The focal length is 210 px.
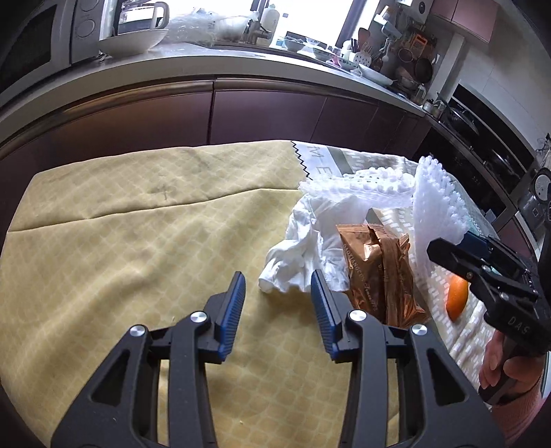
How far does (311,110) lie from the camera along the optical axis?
541 mm

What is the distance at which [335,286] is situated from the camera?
0.454 ft

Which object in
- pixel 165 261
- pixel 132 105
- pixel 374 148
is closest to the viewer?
pixel 165 261

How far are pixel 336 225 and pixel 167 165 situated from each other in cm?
17.6

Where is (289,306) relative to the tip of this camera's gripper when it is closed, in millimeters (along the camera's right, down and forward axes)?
(9, 24, 10)

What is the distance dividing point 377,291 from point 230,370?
0.117 m

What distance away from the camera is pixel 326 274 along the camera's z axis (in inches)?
5.57

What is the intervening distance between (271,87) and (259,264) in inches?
16.86

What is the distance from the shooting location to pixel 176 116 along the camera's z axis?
0.345 m

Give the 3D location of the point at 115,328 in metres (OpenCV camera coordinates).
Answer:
(-0.103, 0.068, 0.092)

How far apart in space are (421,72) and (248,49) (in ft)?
4.950

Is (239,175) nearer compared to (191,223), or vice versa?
(191,223)

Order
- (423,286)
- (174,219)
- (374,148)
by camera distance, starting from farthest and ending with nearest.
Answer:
(374,148), (423,286), (174,219)

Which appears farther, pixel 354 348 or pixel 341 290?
pixel 341 290

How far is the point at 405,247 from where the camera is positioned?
16.4 cm

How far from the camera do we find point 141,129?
31.4 cm

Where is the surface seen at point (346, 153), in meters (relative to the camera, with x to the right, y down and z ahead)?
(0.099, -0.099, 0.283)

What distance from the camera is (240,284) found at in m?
0.109

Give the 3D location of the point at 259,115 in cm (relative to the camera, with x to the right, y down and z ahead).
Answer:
(-4.3, -25.5, 46.2)

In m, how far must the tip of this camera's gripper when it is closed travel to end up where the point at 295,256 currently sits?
0.021

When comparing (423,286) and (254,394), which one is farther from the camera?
(423,286)

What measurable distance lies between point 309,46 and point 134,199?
45.58 inches

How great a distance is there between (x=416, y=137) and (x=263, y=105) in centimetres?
120.5

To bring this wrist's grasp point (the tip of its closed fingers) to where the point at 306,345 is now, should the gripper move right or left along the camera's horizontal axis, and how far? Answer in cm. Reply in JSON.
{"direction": "right", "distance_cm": 2.0}

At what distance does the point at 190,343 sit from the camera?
0.204 ft

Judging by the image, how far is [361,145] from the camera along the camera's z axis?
855 mm

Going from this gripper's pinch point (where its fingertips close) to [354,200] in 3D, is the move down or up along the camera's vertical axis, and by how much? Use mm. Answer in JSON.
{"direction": "up", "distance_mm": 53}
